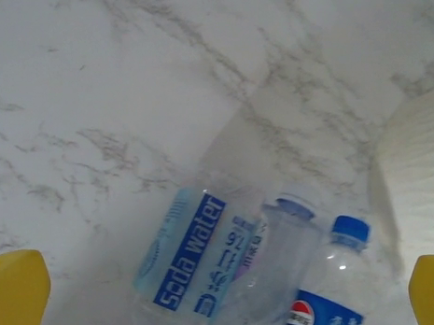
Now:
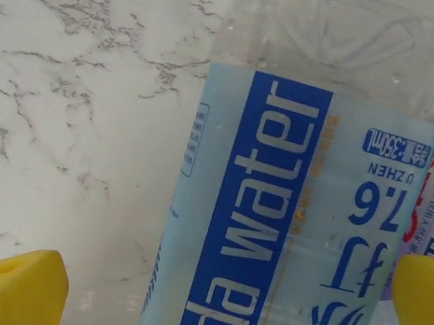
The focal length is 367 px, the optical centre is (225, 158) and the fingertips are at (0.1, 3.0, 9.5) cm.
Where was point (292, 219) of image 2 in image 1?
[209, 240]
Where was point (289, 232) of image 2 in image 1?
[208, 244]
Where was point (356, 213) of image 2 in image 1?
[228, 241]
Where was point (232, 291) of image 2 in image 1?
[186, 263]
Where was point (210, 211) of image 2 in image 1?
[184, 234]
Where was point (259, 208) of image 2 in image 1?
[199, 235]
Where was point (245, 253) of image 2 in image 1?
[193, 249]
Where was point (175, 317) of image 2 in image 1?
[164, 271]
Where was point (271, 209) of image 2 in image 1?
[203, 236]
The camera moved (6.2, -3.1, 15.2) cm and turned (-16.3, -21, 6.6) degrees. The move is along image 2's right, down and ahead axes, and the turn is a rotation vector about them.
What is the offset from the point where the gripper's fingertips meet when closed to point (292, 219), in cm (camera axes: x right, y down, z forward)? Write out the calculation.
Match in image 1: (209, 240)
Lens distortion: small
With the camera's turn undone = (209, 240) rotated by (16.3, 21, -6.6) degrees = (351, 128)
Shift in y = 128 − 219 = -91 px
Pixels from centre = 128 − 158 = -30 px
Depth = (focal length × move down − pixels from centre × move ahead) ÷ shift = (367 × (-3.1) − (-30) × 15.2) ÷ (-91) = (-1137.7 − (-456)) ÷ (-91) = -681.7 ÷ (-91) = 7.5 cm
Right of the camera = (x − centre x) × depth ÷ focal length = (292 − 225) × 7.5 ÷ 367 = 1.4 cm
Down from the camera = (y − centre y) × depth ÷ focal length = (219 − 158) × 7.5 ÷ 367 = 1.2 cm
Offset = (right, down, depth) − fingertips = (1.4, 1.2, 7.5) − (0.1, 3.0, 9.5) = (1.3, -1.8, -2.0) cm
If I closed now, would that point be between the fingertips? no
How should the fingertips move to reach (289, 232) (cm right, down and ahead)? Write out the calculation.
Match in image 1: (208, 244)
Lens distortion: small
With the camera's turn undone = (208, 244) rotated by (16.3, 21, -6.6) degrees = (350, 132)
Shift in y = 132 − 232 = -100 px
Pixels from centre = 132 − 158 = -26 px
Depth = (focal length × move down − pixels from centre × move ahead) ÷ shift = (367 × (-3.1) − (-26) × 15.2) ÷ (-100) = (-1137.7 − (-395.2)) ÷ (-100) = -742.5 ÷ (-100) = 7.4 cm
Right of the camera = (x − centre x) × depth ÷ focal length = (289 − 225) × 7.4 ÷ 367 = 1.3 cm
Down from the camera = (y − centre y) × depth ÷ focal length = (232 − 158) × 7.4 ÷ 367 = 1.5 cm
Offset = (right, down, depth) − fingertips = (1.3, 1.5, 7.4) − (0.1, 3.0, 9.5) = (1.2, -1.5, -2.1) cm
If I closed now, would that point be between the fingertips? no
